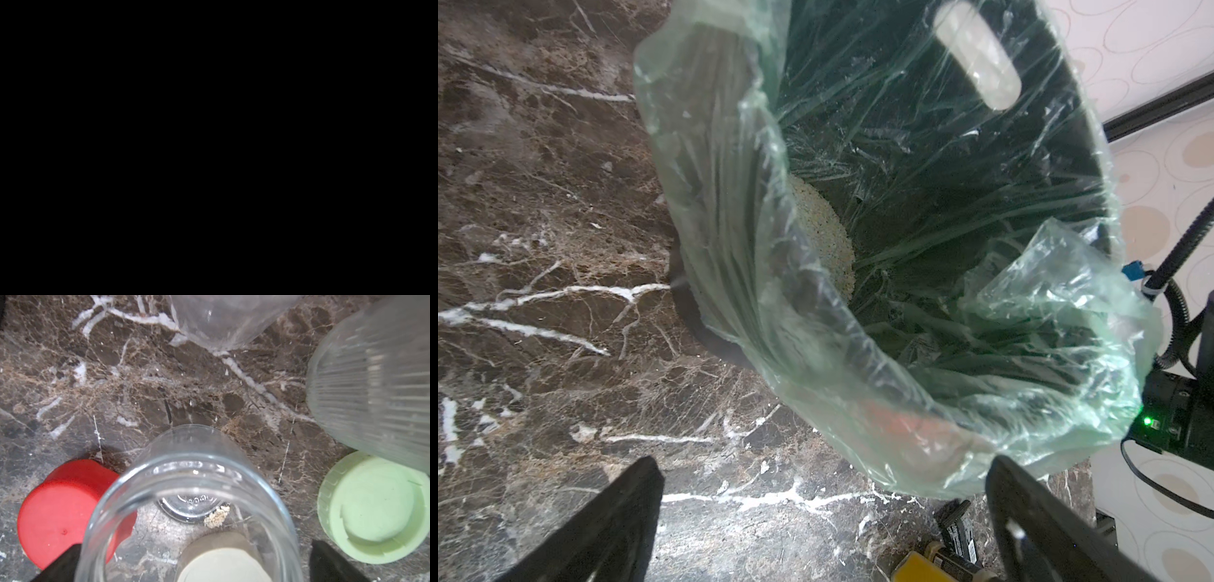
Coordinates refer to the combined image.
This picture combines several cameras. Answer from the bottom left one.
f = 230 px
From the wrist camera, does the ribbed jar at <421, 370> show up left or right of the gripper? Reply in plain English. Answer: Right, that's it.
Approach-axis distance from fingertips to the ribbed jar at <421, 370>, please. Reply in plain English. Answer: 1.2 centimeters in the pointing direction.
